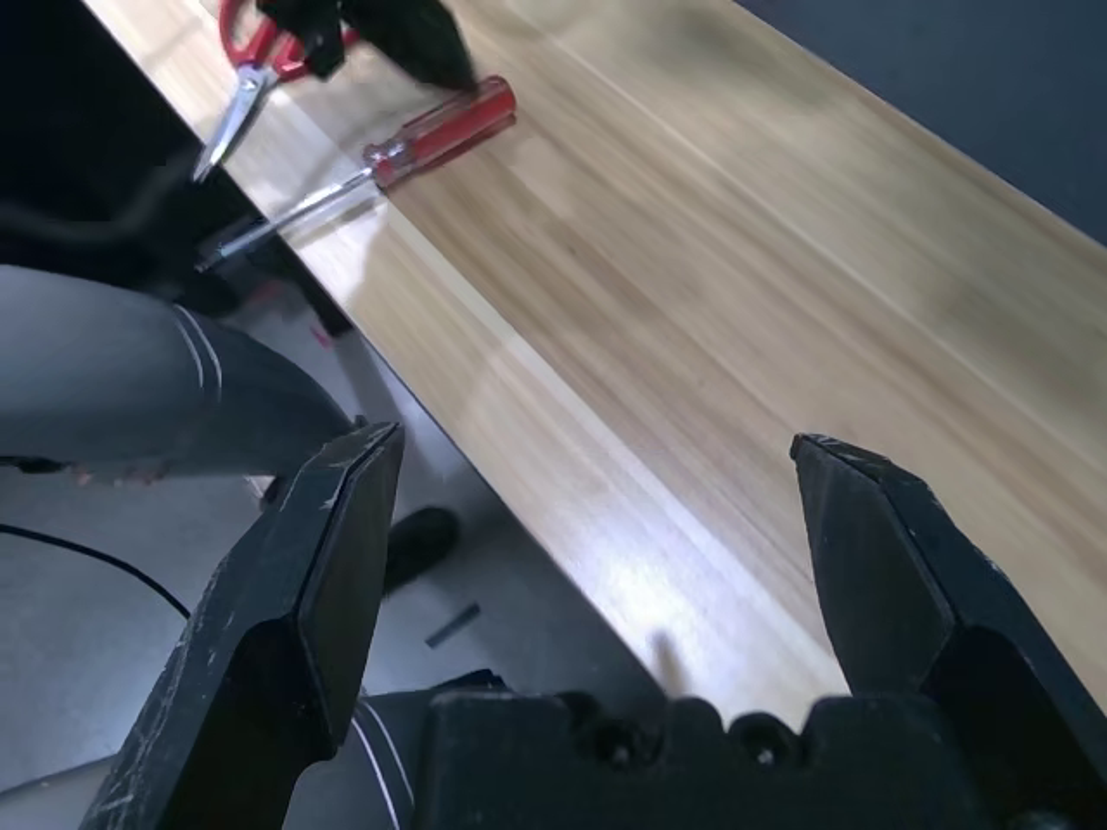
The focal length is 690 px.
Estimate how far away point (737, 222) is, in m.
0.33
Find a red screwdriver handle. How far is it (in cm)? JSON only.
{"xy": [471, 116], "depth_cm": 35.5}
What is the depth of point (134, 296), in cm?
36.4
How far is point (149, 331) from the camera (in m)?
0.35
